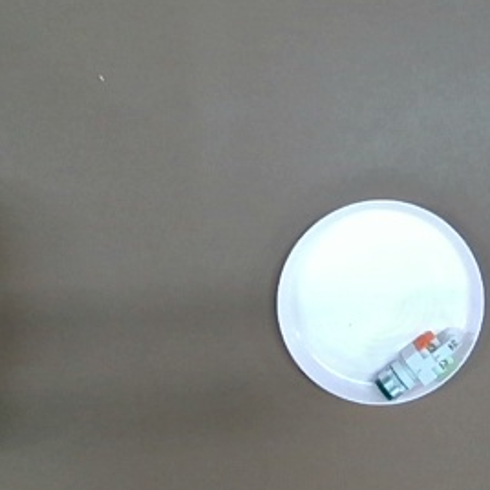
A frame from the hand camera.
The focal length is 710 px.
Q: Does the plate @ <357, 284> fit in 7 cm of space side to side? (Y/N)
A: N.
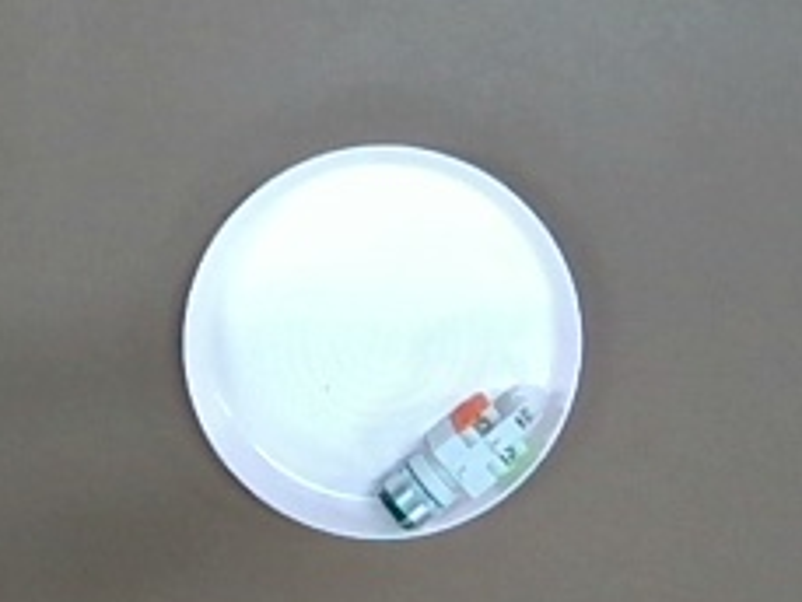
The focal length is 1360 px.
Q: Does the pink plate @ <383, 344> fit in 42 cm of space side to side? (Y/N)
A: Y.
